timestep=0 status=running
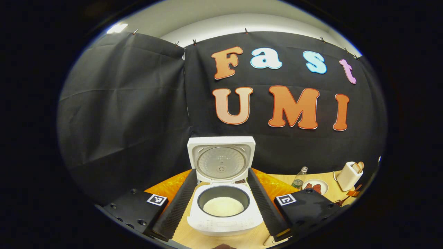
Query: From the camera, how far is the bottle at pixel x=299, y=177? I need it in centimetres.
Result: Approximately 39.0 centimeters
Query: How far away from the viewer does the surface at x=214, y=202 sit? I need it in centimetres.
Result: Approximately 38.3 centimeters
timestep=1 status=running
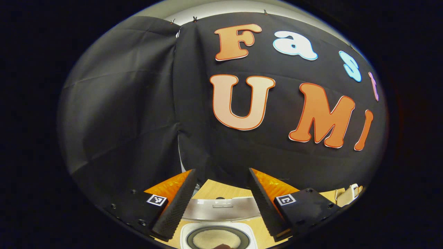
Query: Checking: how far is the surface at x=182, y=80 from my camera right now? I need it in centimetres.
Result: Approximately 69.0 centimeters
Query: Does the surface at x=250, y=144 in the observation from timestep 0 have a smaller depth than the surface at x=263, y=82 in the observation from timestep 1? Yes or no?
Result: Yes
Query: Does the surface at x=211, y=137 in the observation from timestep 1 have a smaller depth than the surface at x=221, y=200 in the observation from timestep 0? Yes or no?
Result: No
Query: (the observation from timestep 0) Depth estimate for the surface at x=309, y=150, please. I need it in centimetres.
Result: Approximately 61.6 centimeters
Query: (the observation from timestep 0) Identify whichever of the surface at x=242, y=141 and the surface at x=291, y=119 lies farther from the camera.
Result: The surface at x=291, y=119
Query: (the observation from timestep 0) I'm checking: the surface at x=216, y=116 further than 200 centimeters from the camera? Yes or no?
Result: No
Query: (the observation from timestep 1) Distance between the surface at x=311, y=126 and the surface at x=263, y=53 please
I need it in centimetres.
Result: Approximately 48.6 centimeters
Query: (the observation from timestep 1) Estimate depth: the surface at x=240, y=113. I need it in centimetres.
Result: Approximately 57.9 centimeters
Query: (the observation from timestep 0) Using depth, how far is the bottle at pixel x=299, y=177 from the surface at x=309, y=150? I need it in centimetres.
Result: Approximately 35.9 centimeters
